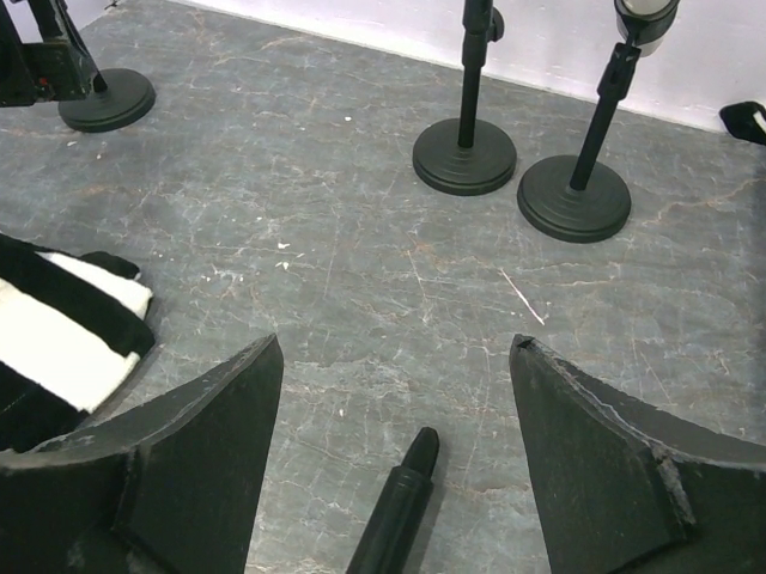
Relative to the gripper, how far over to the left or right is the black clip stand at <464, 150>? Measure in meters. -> right 0.069 m
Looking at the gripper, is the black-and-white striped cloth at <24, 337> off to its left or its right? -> left
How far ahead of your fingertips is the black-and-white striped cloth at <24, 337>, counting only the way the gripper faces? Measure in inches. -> 5.7 in
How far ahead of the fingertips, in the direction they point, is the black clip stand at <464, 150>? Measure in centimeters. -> 37.9 cm
